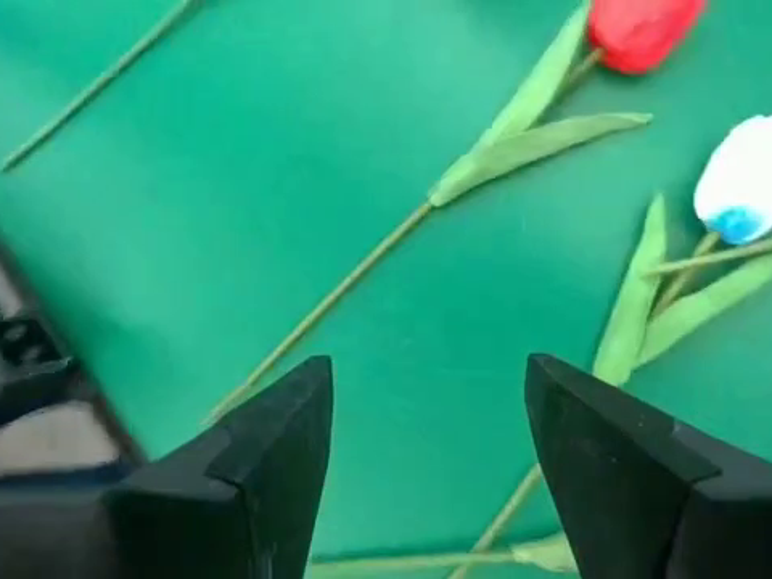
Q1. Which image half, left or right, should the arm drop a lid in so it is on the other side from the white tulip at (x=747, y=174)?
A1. Left

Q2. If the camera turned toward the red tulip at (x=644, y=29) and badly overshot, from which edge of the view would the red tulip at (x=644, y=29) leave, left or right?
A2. Left

